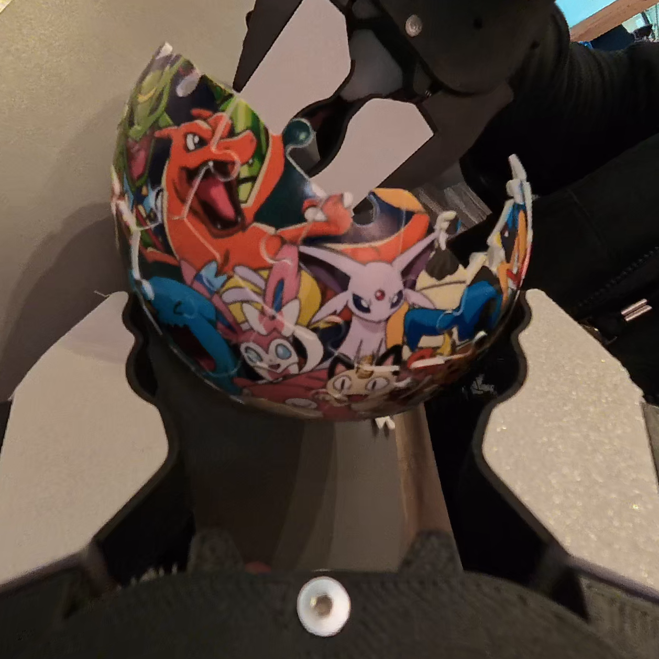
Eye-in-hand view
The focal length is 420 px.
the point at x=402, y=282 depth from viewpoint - 9.3 centimetres
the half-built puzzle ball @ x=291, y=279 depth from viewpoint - 9.0 centimetres
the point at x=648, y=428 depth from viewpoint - 7.7 centimetres
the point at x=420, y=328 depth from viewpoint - 10.0 centimetres
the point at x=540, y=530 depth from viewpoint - 6.2 centimetres
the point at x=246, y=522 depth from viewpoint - 16.3 centimetres
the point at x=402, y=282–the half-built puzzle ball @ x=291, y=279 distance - 2.4 centimetres
